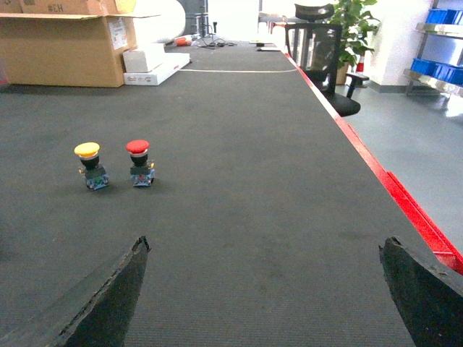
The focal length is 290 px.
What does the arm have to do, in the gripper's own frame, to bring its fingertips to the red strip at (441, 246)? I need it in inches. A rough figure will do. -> Right: 11 inches, down: 9 inches, forward: 9 inches.
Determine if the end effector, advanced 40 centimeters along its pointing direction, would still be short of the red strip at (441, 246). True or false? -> False.
